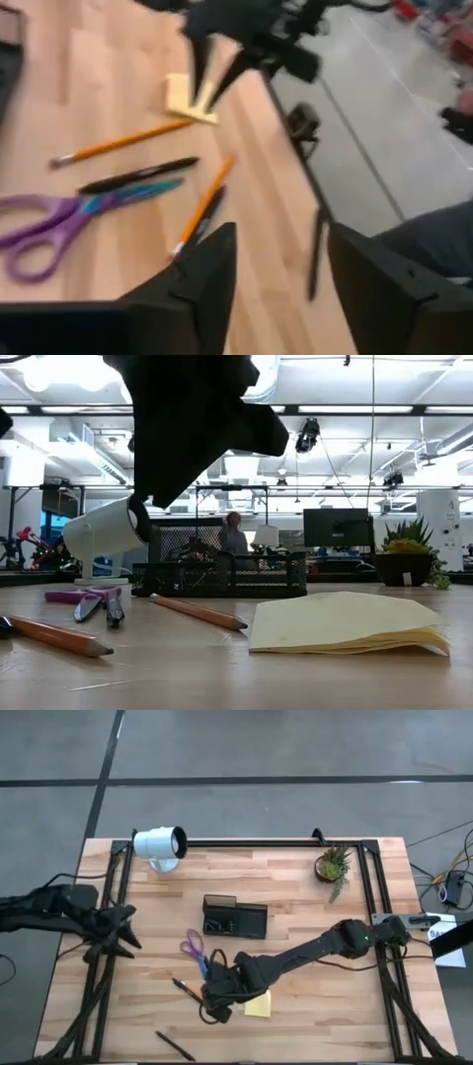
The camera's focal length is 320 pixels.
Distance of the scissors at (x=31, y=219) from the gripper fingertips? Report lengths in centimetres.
22.4cm

